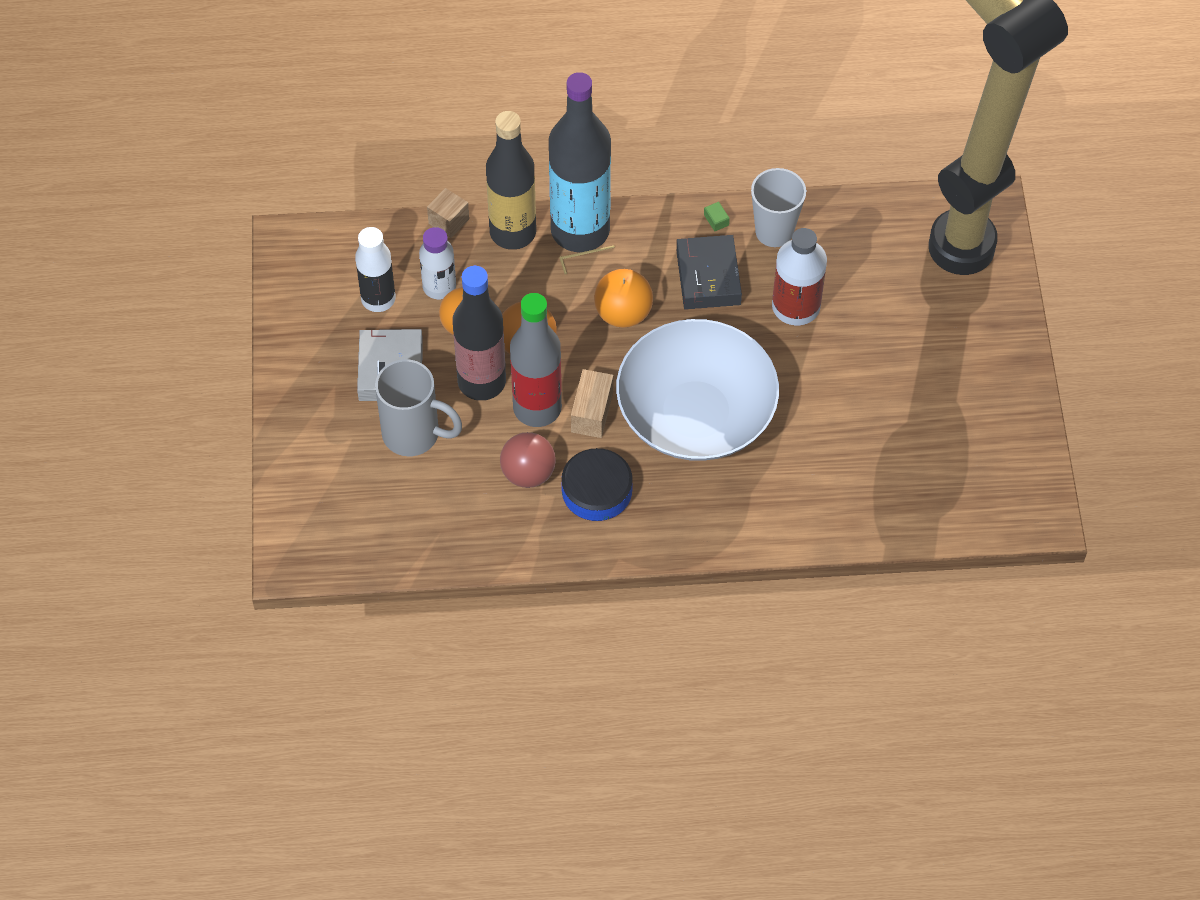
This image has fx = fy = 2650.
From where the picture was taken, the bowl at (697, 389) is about three hundred twenty-five centimetres away.
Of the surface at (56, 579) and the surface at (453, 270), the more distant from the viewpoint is the surface at (56, 579).
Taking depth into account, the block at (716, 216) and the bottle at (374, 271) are forty-five centimetres apart.
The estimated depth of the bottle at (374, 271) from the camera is three hundred twenty-three centimetres.
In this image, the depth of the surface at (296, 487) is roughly three hundred nineteen centimetres.
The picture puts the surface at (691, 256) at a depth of three hundred thirty-two centimetres.
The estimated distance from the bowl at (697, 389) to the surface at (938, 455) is thirty-one centimetres.
